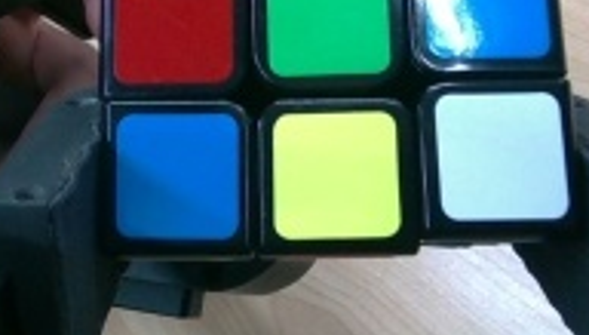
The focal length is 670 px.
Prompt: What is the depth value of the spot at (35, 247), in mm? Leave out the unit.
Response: 64

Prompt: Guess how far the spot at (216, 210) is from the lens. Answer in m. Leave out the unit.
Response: 0.076

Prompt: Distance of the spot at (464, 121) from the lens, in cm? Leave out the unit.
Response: 7.9

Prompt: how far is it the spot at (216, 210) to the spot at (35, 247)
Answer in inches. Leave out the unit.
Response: 0.8

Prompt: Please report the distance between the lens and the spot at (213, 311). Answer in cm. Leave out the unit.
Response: 24.2

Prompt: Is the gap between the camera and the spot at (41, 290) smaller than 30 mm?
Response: No.

